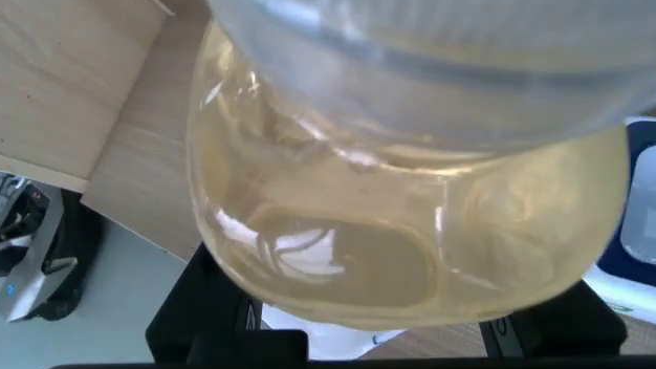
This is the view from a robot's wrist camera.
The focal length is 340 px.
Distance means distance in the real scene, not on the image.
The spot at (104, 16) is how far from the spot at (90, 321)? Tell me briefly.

It's about 1.403 meters.

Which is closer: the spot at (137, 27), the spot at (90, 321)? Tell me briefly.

The spot at (137, 27), I think.

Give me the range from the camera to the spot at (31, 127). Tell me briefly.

0.449 meters, roughly.

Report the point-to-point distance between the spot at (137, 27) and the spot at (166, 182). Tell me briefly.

About 0.250 meters.

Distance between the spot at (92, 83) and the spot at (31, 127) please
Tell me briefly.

Roughly 0.097 meters in a straight line.

